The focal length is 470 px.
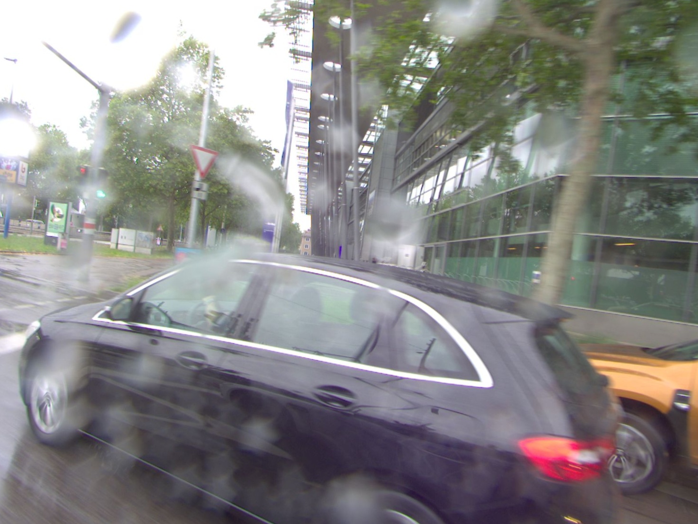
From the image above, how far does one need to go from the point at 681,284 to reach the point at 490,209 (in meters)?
53.7

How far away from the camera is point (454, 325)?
202 centimetres

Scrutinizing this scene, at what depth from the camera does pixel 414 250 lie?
36.8 m

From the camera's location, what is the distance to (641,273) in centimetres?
1541

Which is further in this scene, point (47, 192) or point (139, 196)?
point (47, 192)

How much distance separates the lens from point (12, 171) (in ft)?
81.0

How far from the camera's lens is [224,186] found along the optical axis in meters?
36.2

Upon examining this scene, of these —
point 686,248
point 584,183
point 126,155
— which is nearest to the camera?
point 584,183

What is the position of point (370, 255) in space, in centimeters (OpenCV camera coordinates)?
(234, -62, 5121)

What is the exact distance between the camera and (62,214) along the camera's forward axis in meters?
24.3

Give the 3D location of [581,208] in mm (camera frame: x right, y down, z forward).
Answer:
(3901, -861, 7900)

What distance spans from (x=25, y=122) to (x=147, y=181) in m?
47.4

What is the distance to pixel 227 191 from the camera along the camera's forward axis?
115ft

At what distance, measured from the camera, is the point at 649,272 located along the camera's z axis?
50.0ft

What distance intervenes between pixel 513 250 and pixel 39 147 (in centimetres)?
6302

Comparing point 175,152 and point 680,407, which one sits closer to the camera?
point 680,407

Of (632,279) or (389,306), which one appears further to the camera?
(632,279)

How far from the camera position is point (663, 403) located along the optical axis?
12.4 feet

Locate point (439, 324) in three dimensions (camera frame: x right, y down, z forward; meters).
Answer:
(0.40, 0.26, 2.04)

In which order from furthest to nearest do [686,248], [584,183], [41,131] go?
1. [41,131]
2. [686,248]
3. [584,183]

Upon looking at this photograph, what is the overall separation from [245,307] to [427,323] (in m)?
1.41

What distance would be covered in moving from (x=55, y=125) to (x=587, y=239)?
3384 inches

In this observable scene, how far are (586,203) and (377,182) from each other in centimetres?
4482
